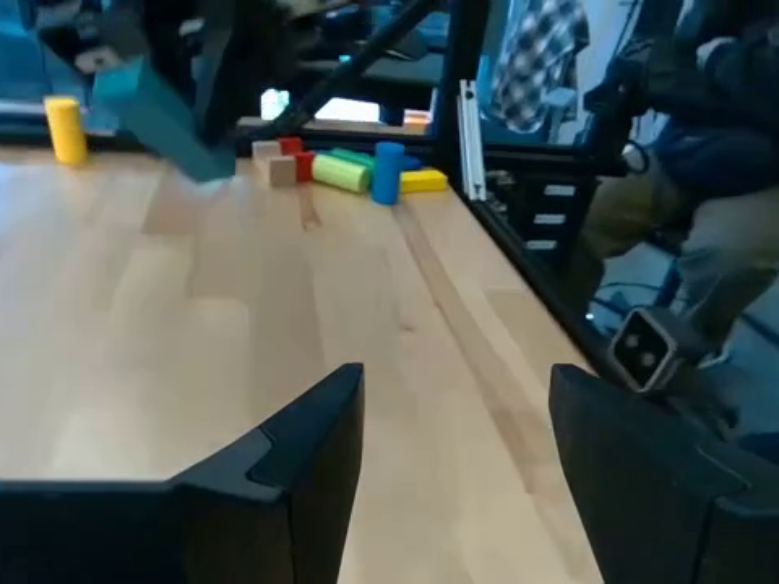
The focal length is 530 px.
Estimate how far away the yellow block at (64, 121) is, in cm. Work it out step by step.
Actual size ≈ 6.7 cm
Edge pixels: (60, 96), (73, 164)
Size in pixels = sqrt((73 - 60)^2 + (164 - 96)^2) = 69 px
Depth = focal length * actual size / size in pixels = 530 * 6.7 / 69 = 51.5 cm
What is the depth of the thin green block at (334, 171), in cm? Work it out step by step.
Actual size ≈ 6.5 cm
Edge pixels: (313, 165), (368, 181)
Size in pixels = sqrt((368 - 313)^2 + (181 - 165)^2) = 57 px
Depth = focal length * actual size / size in pixels = 530 * 6.5 / 57 = 60.4 cm
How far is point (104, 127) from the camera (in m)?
0.593
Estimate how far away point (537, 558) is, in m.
0.240
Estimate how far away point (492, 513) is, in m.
0.258
